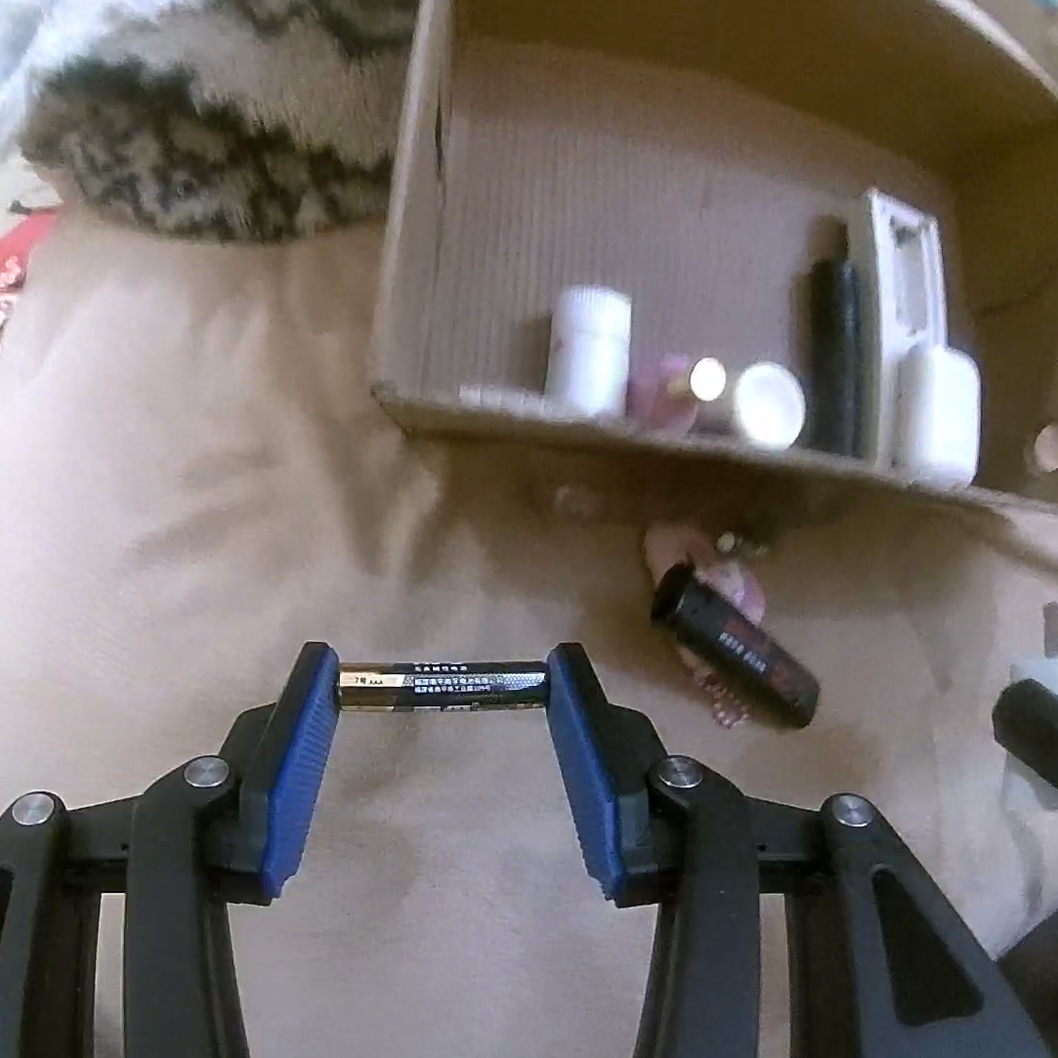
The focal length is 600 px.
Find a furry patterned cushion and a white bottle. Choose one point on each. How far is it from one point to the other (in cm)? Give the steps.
Furry patterned cushion: pixel (212, 75), depth ≈ 16.6 cm
White bottle: pixel (592, 317), depth ≈ 18.5 cm
Offset in the image plane ≈ 16.2 cm
Depth offset = 18.5 − 16.6 = 1.9 cm
Total distance = √(offset in the image plane² + depth offset²) = √(16.2² + 1.9²) = 16.3 cm
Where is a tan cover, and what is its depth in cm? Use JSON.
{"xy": [190, 485], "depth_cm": 19.0}
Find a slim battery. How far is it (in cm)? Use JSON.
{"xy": [386, 688], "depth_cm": 11.3}
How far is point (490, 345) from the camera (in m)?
0.203
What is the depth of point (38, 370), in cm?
20.9
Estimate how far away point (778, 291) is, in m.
0.207
